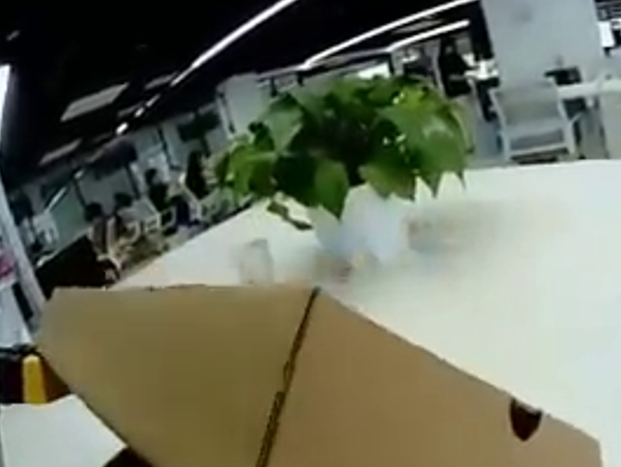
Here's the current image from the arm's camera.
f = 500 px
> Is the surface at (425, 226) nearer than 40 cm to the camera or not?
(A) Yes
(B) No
(B)
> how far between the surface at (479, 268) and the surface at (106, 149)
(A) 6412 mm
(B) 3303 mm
(A)
